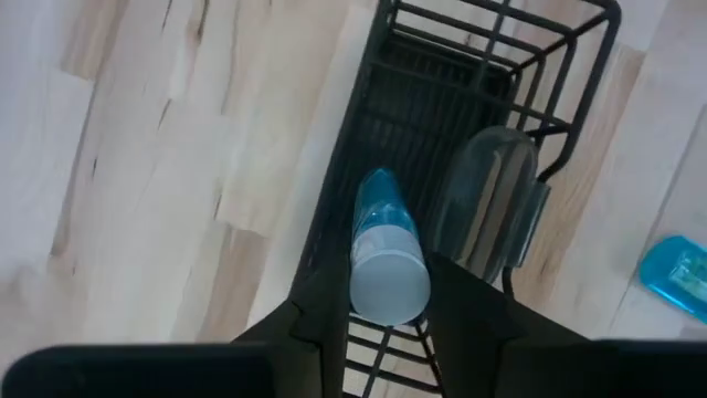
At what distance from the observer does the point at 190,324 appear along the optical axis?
0.226m

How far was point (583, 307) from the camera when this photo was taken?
0.223 metres

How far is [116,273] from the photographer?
22.3cm

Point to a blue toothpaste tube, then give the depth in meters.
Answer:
(381,237), 0.101 meters

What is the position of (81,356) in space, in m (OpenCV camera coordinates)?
(-0.027, 0.015, 0.034)

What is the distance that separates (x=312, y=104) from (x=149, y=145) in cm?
10.2

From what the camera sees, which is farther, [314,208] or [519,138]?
[314,208]

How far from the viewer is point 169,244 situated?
22.2 cm

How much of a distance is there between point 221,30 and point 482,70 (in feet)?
0.499

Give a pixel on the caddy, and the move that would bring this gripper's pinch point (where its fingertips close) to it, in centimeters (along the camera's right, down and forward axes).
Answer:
(442, 101), offset (4.1, -7.9, 10.2)

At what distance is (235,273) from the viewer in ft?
0.731

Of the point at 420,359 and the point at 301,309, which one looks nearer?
the point at 301,309

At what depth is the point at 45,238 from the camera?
8.73 inches

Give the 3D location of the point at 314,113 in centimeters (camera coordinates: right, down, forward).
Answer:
(-2.5, -5.3, 21.4)

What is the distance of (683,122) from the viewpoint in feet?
0.695

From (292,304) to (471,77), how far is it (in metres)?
0.185

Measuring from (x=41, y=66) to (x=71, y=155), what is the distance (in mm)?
54

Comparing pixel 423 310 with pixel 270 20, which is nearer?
pixel 423 310

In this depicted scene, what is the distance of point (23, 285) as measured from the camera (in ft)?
0.737
